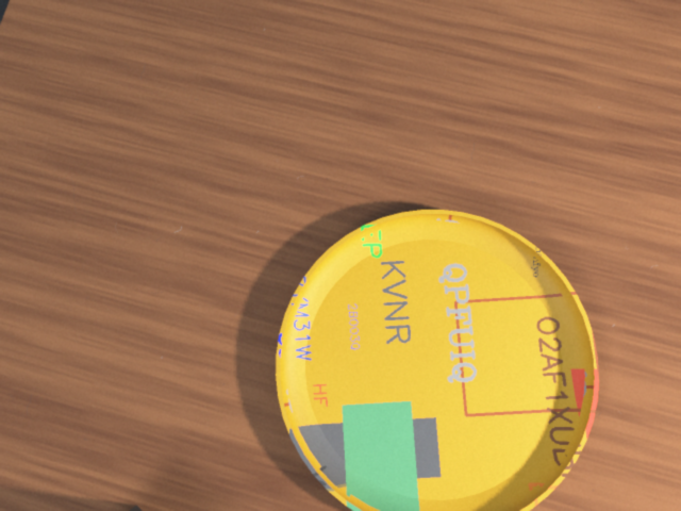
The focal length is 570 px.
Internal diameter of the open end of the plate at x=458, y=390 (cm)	14.7
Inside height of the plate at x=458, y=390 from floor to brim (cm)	1.1
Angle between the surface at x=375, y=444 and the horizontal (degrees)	0
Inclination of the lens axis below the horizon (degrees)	81
